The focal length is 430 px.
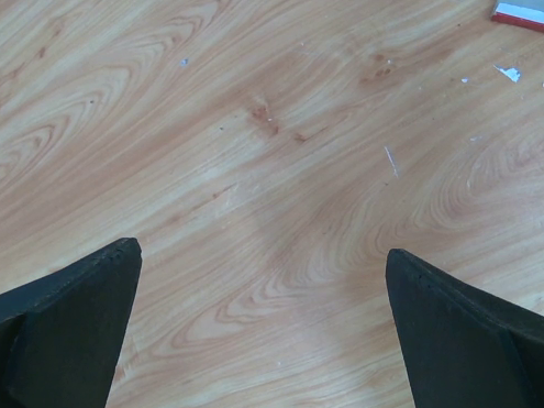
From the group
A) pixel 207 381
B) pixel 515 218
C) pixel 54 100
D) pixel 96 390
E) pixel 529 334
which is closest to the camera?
pixel 529 334

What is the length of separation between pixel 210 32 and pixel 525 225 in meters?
0.26

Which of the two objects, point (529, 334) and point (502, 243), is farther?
point (502, 243)

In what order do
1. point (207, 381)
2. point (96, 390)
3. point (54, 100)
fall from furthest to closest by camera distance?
point (54, 100) → point (207, 381) → point (96, 390)

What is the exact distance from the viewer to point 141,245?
1.107 ft

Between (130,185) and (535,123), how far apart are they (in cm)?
29.3

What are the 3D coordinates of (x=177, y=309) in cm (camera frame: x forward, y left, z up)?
(32.9, 7.3, -8.1)

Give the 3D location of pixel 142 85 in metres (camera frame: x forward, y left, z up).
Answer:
(0.341, 0.104, 0.095)

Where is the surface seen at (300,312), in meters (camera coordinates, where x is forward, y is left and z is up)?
(0.307, -0.020, -0.077)

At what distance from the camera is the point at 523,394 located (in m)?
0.07

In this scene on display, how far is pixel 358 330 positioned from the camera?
298mm

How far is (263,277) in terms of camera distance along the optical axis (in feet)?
1.03

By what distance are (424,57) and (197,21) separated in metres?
0.17

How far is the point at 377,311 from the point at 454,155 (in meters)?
0.12

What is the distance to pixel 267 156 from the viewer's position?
1.036 feet

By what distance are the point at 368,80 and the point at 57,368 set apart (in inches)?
10.51

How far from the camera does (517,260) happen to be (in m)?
0.28

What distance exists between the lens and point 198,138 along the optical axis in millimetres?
329

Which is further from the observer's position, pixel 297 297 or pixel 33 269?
pixel 33 269

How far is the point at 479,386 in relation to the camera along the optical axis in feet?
0.28

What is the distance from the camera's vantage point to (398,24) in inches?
11.68

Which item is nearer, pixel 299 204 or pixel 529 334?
pixel 529 334

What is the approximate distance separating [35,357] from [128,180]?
27.2cm
